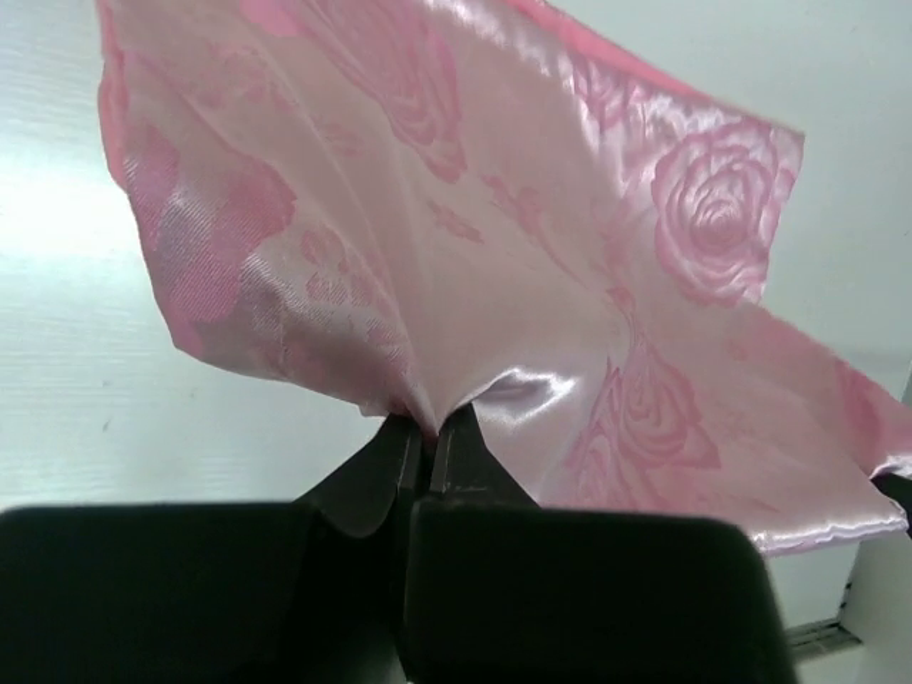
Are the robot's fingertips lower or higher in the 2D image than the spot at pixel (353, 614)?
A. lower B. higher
B
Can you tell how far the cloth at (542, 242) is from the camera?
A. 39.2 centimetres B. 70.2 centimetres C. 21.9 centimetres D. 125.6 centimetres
A
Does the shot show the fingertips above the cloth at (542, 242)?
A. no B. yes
A
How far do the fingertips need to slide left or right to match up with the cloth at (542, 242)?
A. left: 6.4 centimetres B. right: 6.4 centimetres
B
